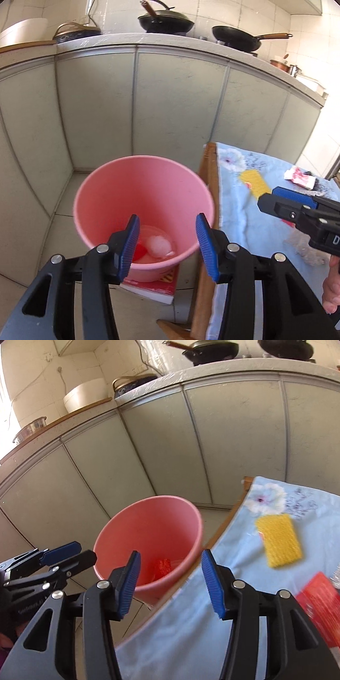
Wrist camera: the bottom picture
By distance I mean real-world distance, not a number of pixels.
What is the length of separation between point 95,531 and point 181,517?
1.699 ft

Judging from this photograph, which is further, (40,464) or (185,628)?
(40,464)

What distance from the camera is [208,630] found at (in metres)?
0.147

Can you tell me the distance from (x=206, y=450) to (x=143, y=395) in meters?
0.397

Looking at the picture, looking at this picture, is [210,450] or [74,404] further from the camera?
[74,404]

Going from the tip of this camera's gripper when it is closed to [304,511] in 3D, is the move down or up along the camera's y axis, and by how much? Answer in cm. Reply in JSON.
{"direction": "up", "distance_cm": 3.7}

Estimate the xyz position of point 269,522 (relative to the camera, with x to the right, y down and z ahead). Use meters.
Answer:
(0.146, 0.017, 0.204)

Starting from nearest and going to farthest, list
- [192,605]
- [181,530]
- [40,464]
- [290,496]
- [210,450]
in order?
[192,605] → [290,496] → [181,530] → [40,464] → [210,450]

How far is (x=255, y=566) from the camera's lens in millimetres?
187

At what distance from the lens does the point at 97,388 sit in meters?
0.740

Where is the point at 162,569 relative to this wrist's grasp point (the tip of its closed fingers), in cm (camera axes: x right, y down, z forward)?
(-2.1, 12.4, 29.0)

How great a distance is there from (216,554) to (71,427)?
692mm

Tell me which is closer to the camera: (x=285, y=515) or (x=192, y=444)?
(x=285, y=515)

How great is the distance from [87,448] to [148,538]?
1.672ft

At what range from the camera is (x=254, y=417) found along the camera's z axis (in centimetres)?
48.0

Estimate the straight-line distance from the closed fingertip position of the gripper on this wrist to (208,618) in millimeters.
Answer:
106

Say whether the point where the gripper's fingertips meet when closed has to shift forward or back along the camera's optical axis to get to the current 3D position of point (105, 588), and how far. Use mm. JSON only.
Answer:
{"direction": "back", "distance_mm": 58}

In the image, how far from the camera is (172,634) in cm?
15.3

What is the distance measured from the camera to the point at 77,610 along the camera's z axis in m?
0.059

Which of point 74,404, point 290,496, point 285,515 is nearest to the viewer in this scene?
point 285,515

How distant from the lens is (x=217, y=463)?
71.5 centimetres

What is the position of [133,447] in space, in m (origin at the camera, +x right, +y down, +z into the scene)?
(-0.206, -0.357, 0.853)

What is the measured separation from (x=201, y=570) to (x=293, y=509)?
7.63 inches

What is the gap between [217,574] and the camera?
8.5 cm

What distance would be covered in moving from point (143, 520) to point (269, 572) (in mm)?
298

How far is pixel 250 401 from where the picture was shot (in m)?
0.445

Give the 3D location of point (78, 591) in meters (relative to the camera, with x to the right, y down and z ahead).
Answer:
(-0.435, 0.379, 0.597)
